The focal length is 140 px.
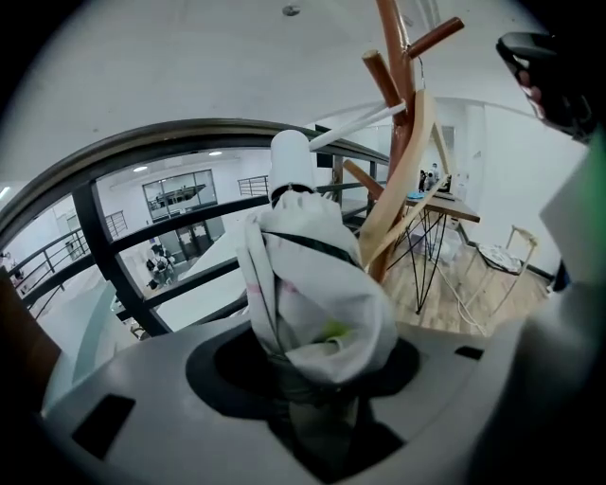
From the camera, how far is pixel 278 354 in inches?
2.63

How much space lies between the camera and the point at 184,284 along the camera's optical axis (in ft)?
1.11

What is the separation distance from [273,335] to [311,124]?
14.657 ft

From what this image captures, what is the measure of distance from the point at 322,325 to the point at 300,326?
0.01 meters

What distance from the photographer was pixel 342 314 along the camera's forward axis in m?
0.07

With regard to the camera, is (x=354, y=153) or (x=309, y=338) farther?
(x=354, y=153)

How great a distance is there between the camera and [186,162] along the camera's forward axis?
4226mm

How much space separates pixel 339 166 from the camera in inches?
111.23

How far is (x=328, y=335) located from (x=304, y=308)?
2.1cm

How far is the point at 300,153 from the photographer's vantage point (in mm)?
112

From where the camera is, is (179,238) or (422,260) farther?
(179,238)

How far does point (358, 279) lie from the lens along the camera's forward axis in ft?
0.22

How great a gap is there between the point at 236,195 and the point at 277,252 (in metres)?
7.83

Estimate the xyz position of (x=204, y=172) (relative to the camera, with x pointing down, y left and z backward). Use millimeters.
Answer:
(-3013, 4223, -5143)

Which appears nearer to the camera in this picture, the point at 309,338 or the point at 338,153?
the point at 309,338

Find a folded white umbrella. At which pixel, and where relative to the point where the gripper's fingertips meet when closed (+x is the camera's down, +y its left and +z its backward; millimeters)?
(313, 284), offset (-32, 2, 41)

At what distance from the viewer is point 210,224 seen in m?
6.48

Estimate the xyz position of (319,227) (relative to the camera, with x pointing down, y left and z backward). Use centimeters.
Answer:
(-0.8, -1.0, -8.3)
